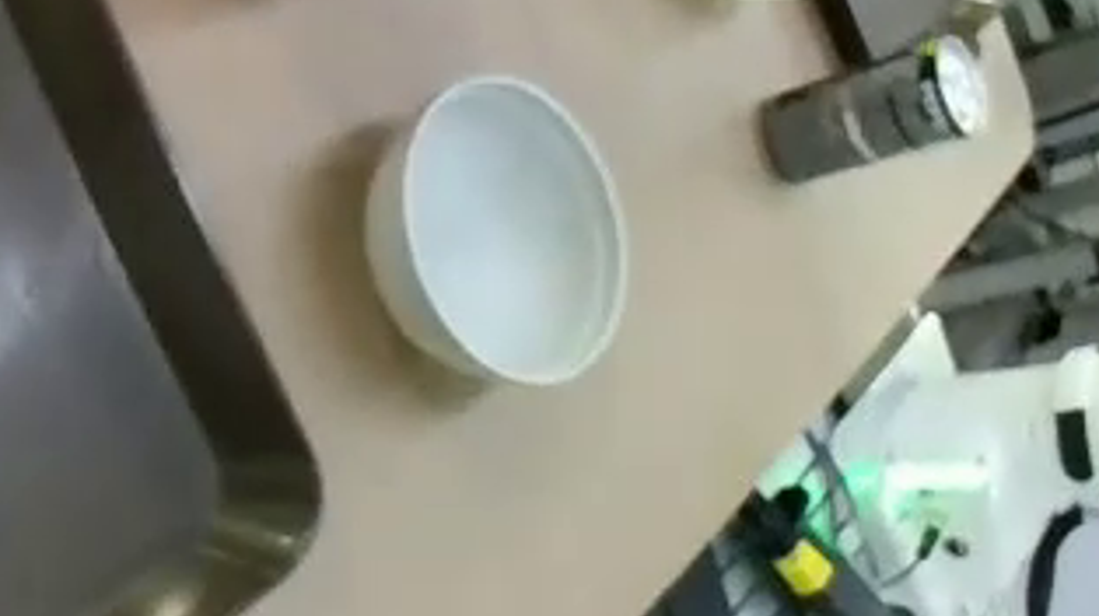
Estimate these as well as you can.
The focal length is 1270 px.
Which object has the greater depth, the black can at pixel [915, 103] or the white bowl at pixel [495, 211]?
black can
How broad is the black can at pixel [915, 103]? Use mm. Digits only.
44
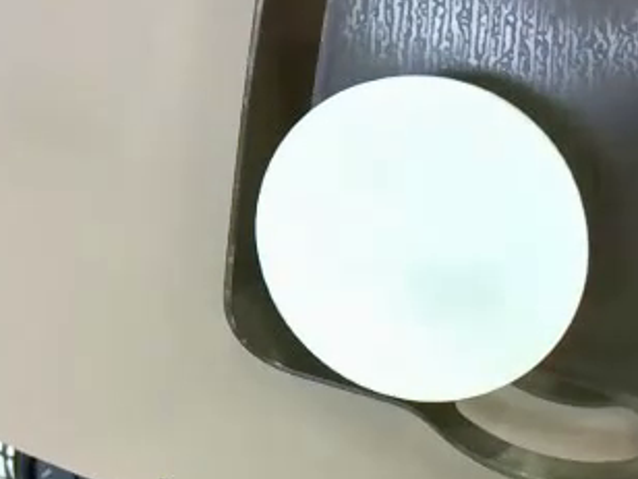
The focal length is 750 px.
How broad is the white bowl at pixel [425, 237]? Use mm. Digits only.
112
